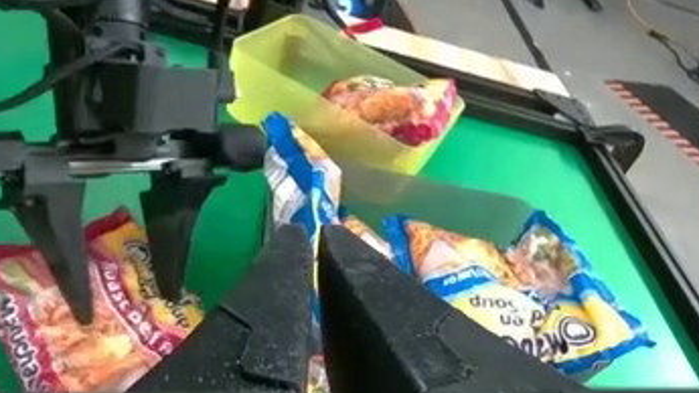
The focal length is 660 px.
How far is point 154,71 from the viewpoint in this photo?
0.956 feet

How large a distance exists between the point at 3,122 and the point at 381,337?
47.6 cm

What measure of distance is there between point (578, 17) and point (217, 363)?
4.40m

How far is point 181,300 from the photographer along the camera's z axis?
1.207ft

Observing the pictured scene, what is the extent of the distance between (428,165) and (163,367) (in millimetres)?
566

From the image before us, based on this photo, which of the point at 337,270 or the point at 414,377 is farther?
the point at 337,270

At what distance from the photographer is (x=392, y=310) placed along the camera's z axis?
7.7 cm

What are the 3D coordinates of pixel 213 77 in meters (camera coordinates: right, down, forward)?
(-0.066, -0.057, 0.314)

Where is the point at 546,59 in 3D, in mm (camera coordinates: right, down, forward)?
(955, -680, 3381)

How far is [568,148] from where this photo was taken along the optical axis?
29.41 inches

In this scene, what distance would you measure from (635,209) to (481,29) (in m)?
2.89

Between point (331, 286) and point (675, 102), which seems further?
point (675, 102)

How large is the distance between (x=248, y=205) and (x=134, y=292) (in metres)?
0.15

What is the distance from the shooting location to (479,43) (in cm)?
323.9

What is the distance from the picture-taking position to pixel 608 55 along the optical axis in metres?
3.70

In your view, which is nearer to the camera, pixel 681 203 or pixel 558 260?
pixel 558 260

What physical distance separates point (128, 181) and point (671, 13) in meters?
5.09

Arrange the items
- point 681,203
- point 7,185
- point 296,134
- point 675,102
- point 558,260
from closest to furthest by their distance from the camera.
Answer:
point 7,185 < point 296,134 < point 558,260 < point 681,203 < point 675,102

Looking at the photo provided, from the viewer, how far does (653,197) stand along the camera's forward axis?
2610 mm

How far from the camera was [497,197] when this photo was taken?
458 mm

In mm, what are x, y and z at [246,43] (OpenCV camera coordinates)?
(-89, -131, 554)

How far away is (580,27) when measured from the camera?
396.9 cm

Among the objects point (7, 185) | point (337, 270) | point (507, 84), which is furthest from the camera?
point (507, 84)
